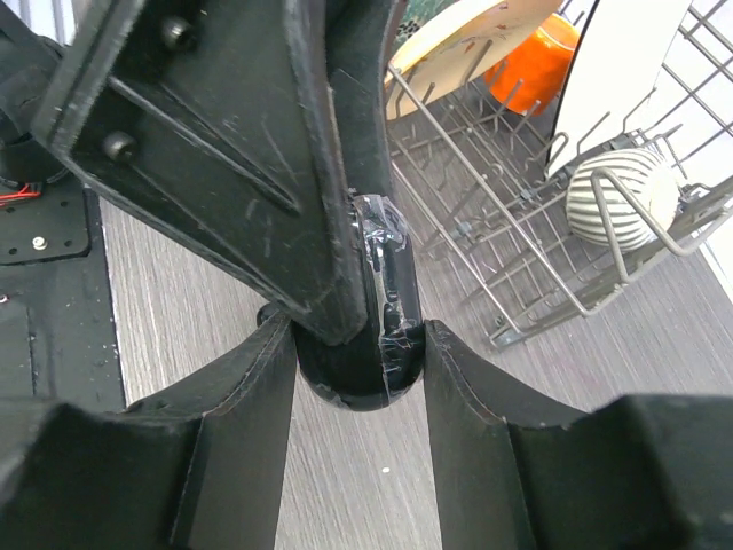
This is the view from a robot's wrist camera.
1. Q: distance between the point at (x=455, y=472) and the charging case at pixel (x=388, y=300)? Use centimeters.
Close to 4.8 centimeters.
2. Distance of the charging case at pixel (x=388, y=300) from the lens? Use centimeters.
Roughly 12.7 centimeters from the viewpoint.
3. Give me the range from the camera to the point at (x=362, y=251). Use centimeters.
12.6 centimeters from the camera.
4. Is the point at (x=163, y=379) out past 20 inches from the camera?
no
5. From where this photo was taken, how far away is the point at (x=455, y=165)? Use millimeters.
536 millimeters from the camera.
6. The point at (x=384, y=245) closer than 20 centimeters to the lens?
yes
